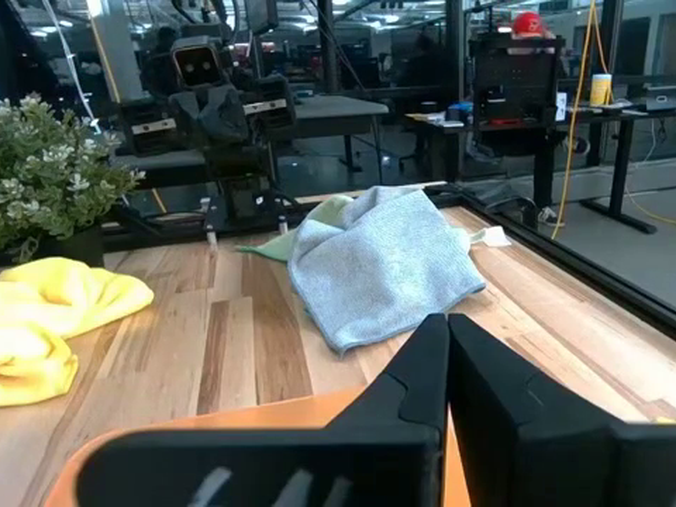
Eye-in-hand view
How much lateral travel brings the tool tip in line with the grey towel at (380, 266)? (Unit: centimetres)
3.5 cm left or so.

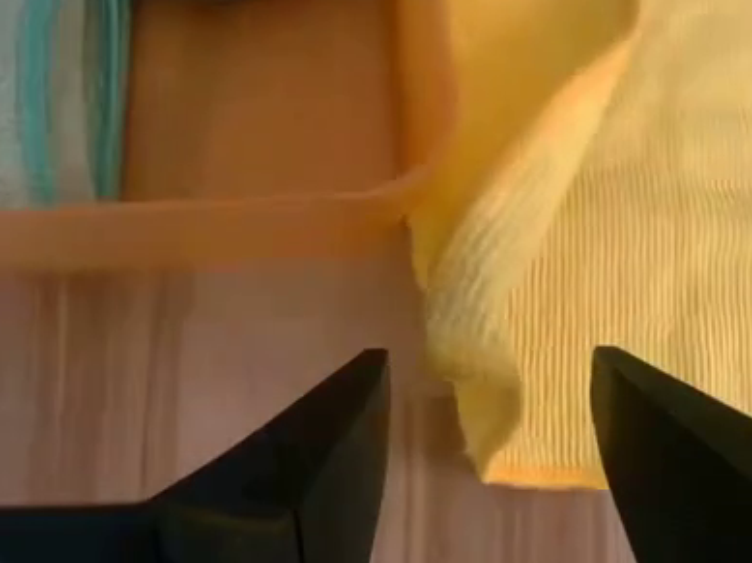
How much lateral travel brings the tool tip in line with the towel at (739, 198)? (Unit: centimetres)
8.2 cm right or so.

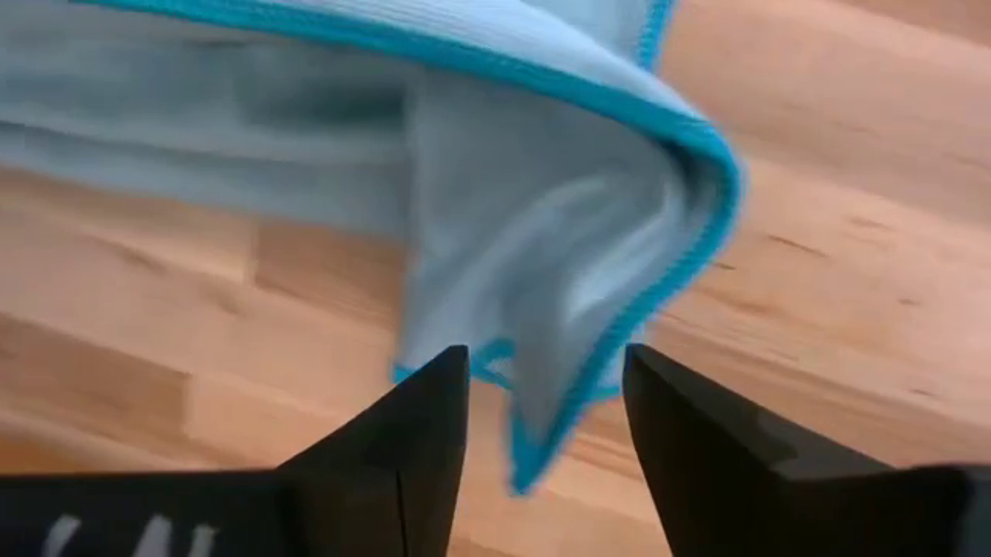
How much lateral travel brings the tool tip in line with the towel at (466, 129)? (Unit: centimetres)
2.1 cm left or so.

